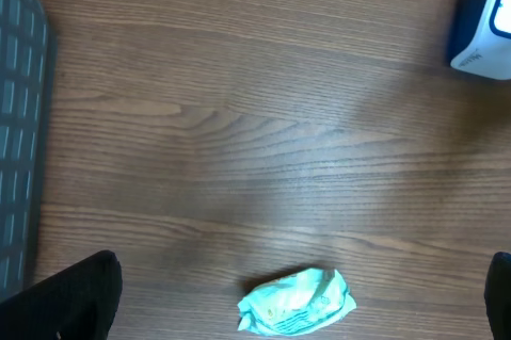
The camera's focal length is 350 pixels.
Determine whether the teal packet @ 294,304 is within 6 inches of the end-effector fingertips. (Y/N)
N
